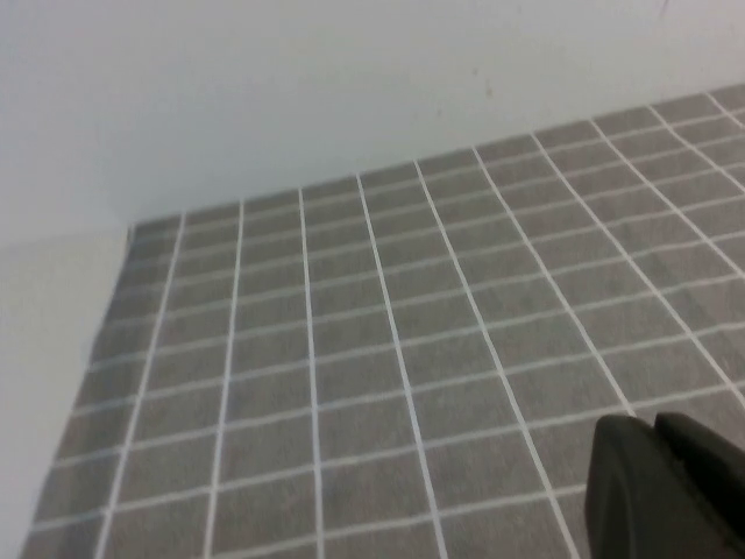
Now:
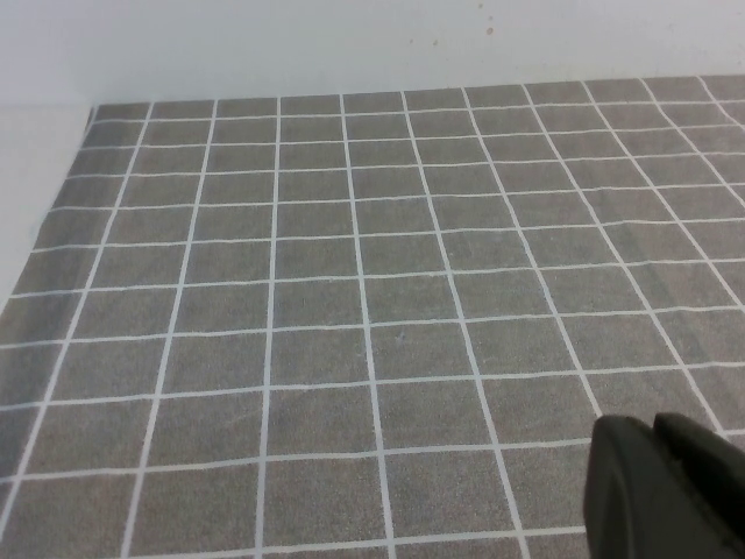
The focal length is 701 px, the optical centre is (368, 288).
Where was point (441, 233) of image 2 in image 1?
[471, 290]
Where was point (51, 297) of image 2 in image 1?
[109, 408]
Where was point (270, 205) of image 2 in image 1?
[303, 290]
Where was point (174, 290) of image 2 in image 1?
[220, 384]
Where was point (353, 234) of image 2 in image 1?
[385, 305]
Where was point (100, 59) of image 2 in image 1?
[133, 182]
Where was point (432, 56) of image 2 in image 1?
[439, 124]
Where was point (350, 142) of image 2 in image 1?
[372, 218]
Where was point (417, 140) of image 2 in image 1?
[435, 204]
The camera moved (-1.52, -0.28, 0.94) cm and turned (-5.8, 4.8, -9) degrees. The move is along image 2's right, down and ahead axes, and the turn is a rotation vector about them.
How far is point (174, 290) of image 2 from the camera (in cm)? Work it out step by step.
Same point in image 1: (220, 384)
Lens distortion: small
Without the rotation = (220, 384) rotated by (5.8, -4.8, 9) degrees = (151, 285)
Disparity in x = 151 − 174 = -23 px
Pixels from centre = 151 − 368 = -217 px
Depth = (focal length × move right − pixels from centre × move ahead) ÷ disparity = (701 × (-1.52) − (-217) × 0.94) ÷ (-23) = (-1065.52 − (-203.98)) ÷ (-23) = -861.54 ÷ (-23) = 37.5 cm
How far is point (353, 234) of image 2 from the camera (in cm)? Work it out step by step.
Same point in image 1: (385, 305)
Lens distortion: small
Without the rotation = (385, 305) rotated by (5.8, -4.8, 9) degrees = (329, 232)
Disparity in x = 329 − 353 = -24 px
Pixels from centre = 329 − 368 = -39 px
Depth = (focal length × move right − pixels from centre × move ahead) ÷ disparity = (701 × (-1.52) − (-39) × 0.94) ÷ (-24) = (-1065.52 − (-36.66)) ÷ (-24) = -1028.86 ÷ (-24) = 42.9 cm
